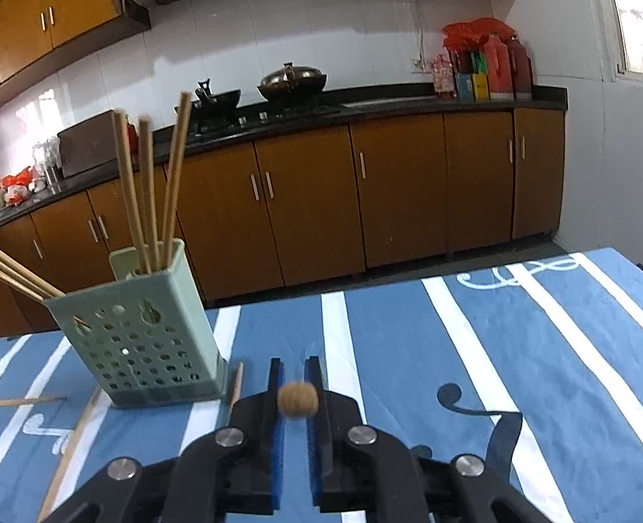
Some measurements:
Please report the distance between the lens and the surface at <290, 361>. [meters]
0.34 meters
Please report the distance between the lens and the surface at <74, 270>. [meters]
1.38 meters
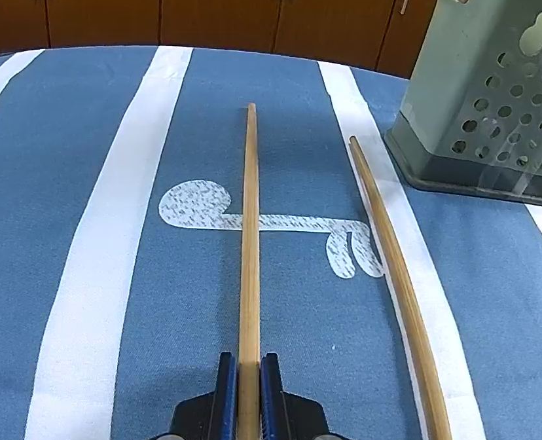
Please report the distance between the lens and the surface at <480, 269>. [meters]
0.18 meters
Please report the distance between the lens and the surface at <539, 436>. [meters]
0.12 meters
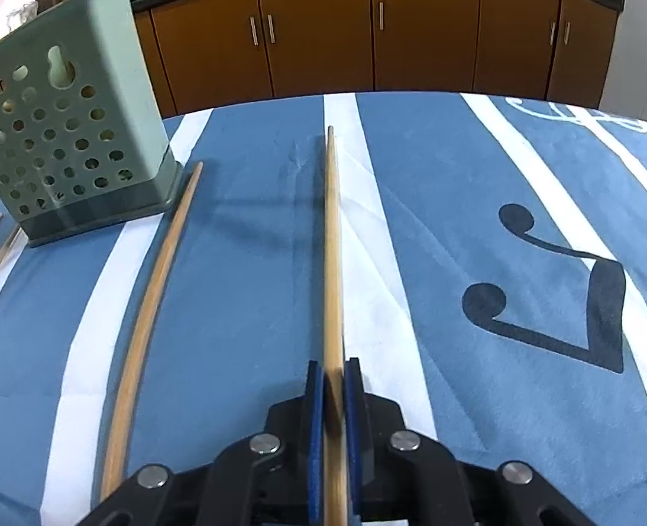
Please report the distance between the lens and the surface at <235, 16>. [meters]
1.01 meters
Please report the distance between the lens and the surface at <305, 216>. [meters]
0.19 meters
